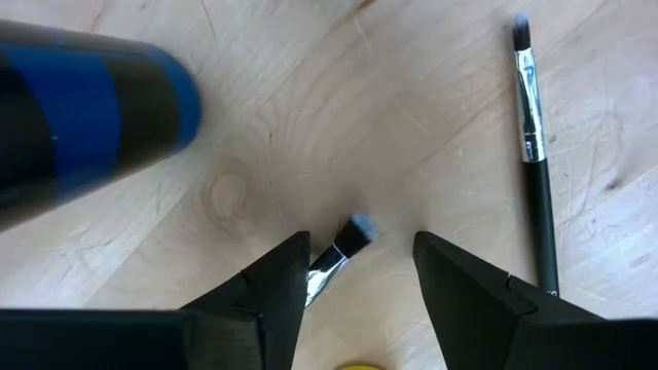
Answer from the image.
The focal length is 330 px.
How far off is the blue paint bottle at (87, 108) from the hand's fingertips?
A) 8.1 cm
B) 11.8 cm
A) 8.1 cm
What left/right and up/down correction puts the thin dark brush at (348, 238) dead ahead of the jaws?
0.5 cm to the left, 0.5 cm up
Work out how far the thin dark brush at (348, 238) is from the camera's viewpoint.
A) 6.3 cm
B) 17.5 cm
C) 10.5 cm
C) 10.5 cm
